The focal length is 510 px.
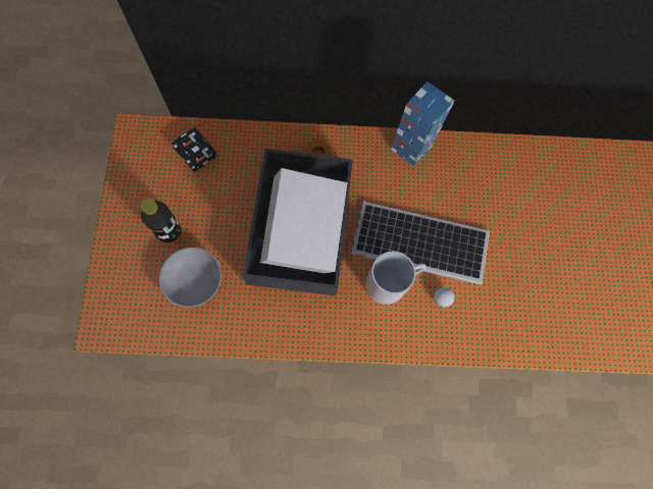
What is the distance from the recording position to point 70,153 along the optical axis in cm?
196.4

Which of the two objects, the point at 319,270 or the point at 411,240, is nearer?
the point at 319,270

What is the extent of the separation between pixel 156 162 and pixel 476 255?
777mm

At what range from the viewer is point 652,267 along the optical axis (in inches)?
46.10

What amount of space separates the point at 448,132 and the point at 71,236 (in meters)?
1.407

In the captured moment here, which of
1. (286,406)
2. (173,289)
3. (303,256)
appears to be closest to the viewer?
(303,256)

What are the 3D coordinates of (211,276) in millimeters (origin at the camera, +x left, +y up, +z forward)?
(254, -71, 1116)

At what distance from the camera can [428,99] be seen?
104.8cm

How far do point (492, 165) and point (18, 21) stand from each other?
2065 millimetres

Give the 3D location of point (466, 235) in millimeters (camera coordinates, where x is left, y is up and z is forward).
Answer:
(-322, 20, 1161)

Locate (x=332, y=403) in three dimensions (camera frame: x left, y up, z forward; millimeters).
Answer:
(-19, -546, 1729)

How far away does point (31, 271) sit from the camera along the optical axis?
182.1 centimetres

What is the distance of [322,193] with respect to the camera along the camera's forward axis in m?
1.033

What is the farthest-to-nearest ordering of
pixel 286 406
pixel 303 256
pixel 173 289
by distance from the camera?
pixel 286 406
pixel 173 289
pixel 303 256

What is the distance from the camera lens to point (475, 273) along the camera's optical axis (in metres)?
1.132

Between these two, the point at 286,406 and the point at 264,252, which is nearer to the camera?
the point at 264,252

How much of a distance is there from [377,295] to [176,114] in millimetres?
1060

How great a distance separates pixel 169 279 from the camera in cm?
110.3

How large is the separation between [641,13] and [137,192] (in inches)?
50.22

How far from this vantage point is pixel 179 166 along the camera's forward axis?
1198 millimetres

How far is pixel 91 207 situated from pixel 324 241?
1252mm

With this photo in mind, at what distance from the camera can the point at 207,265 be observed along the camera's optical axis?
1.121 m
